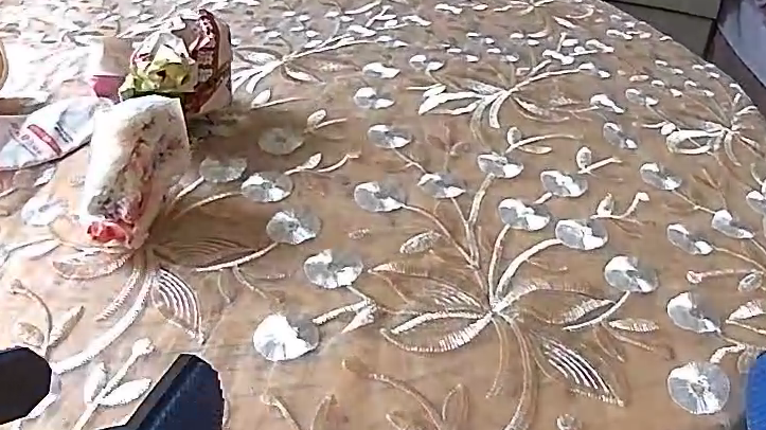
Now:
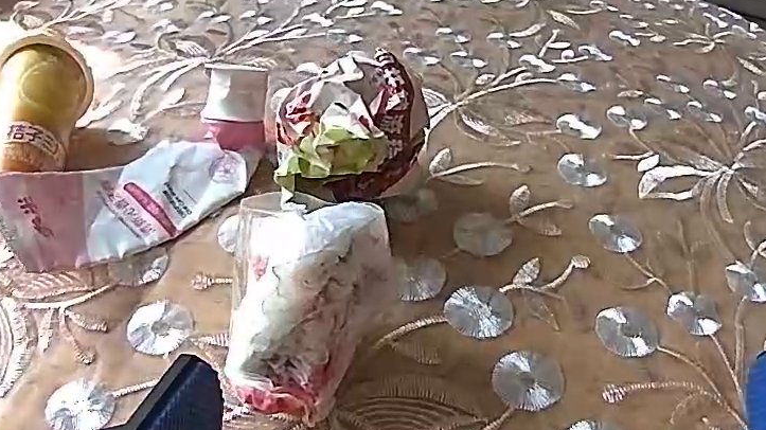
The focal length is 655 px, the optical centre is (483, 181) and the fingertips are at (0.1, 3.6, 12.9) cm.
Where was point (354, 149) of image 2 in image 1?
[173, 72]
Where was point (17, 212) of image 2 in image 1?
out of view
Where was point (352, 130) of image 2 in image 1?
[172, 60]
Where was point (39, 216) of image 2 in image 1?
out of view
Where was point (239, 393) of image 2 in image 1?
[85, 229]
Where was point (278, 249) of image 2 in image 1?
[108, 123]
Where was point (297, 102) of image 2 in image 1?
[143, 50]
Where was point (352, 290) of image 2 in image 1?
[157, 151]
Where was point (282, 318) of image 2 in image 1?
[109, 168]
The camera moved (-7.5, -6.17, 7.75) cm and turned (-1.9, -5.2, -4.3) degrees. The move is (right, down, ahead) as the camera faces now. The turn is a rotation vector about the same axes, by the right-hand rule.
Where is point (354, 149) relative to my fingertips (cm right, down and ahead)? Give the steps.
Same point in image 1: (173, 72)
Lens distortion: too large to triangulate
Estimated depth: about 22.4 cm
Right of the camera = (x - centre x) * depth / focal length = (354 - 483) * 22.4 / 655 = -4.4 cm
Down from the camera = (y - centre y) * depth / focal length = (149 - 181) * 22.4 / 655 = -1.1 cm
From the fingertips = (right, down, depth) - fingertips = (-4.4, -1.1, 22.4) - (0.1, 3.6, 12.9) = (-4.5, -4.7, 9.5) cm
Between the fingers? no
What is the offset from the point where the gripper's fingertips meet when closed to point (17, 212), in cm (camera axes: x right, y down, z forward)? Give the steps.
Same point in image 1: out of view, so can't triangulate
Estimated depth: about 18.7 cm
Right of the camera: about -16.4 cm
Down from the camera: about 1.1 cm
From the fingertips = (right, down, depth) - fingertips = (-16.4, 1.1, 18.7) - (0.1, 3.6, 12.9) = (-16.5, -2.5, 5.8) cm
Between the fingers? no
